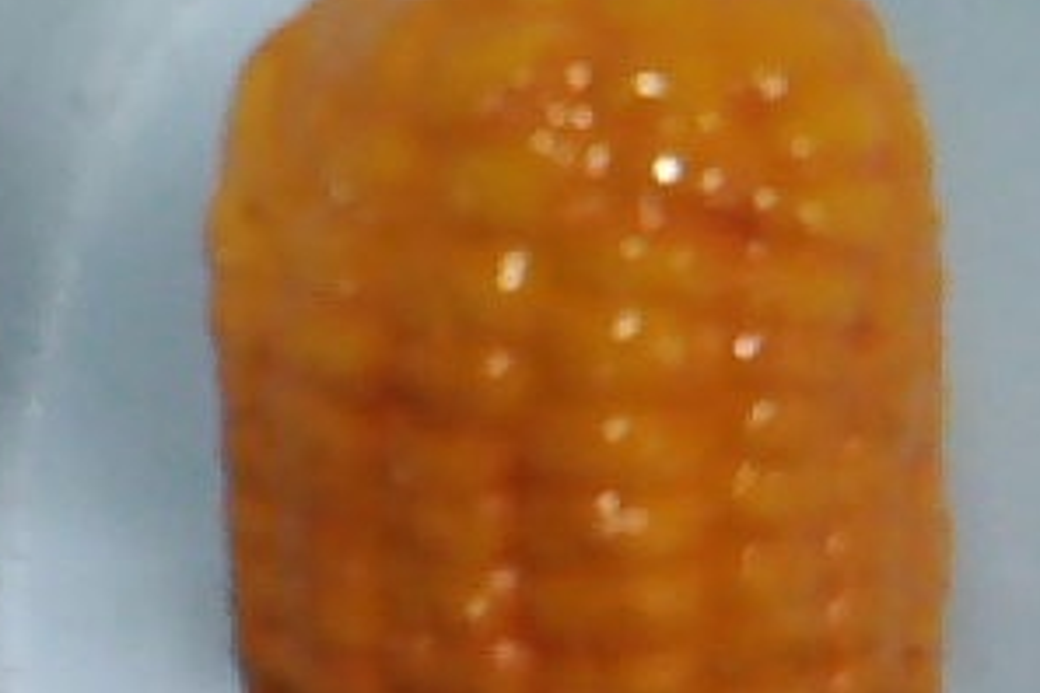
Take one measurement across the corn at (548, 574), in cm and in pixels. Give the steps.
Real span ~ 4.3 cm
Endpoints: (236, 582), (944, 565)
Apparent span = sqrt((944 - 236)**2 + (582 - 565)**2) = 708 px
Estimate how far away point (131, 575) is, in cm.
14.5
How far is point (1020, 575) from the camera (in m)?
0.13
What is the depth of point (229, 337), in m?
0.10
